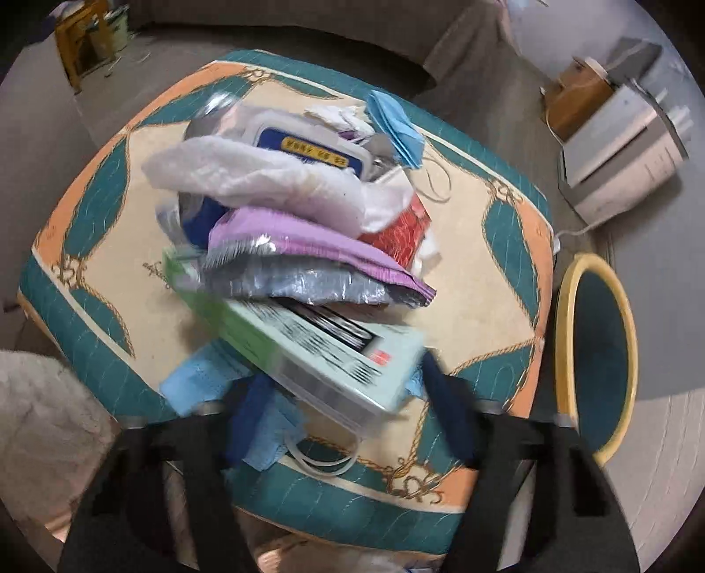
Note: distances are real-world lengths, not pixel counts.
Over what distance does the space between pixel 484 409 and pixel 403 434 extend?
104 millimetres

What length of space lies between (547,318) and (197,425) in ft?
0.943

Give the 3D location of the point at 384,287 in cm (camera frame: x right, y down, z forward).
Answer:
(1.6, -0.1, 12.1)

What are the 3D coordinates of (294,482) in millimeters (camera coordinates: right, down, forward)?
(-34, 120, 134)

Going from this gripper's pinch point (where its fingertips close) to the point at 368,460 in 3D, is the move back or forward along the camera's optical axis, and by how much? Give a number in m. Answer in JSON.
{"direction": "forward", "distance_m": 0.020}

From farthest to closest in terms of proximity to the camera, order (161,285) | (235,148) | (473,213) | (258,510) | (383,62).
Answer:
(383,62), (473,213), (161,285), (258,510), (235,148)

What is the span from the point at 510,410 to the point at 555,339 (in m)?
0.077

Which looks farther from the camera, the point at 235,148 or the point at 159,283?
the point at 159,283

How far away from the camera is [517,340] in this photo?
0.198 m

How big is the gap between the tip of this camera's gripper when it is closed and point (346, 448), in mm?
68

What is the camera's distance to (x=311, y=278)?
105 millimetres

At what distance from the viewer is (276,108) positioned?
231 mm

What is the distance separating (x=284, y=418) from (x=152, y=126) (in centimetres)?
30.8

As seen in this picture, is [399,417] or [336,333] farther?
[399,417]

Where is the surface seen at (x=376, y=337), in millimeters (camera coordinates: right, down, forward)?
(12, 20, 111)

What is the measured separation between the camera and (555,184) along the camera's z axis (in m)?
0.750

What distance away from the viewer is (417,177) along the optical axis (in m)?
0.239

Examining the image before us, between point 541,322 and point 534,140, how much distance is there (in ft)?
3.601

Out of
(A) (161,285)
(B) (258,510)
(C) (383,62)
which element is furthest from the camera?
(C) (383,62)

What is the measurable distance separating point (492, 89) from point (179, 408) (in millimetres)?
1520

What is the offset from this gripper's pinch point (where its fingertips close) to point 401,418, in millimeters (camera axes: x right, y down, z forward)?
(34, 50, 34)

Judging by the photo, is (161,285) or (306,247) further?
(161,285)

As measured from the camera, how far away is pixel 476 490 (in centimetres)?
4.3

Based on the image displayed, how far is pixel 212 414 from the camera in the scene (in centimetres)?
6.9

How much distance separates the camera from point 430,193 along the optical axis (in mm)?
235

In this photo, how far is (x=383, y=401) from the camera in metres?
0.080

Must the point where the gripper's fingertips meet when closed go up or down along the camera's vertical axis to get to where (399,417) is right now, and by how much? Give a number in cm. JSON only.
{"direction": "down", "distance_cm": 4.9}
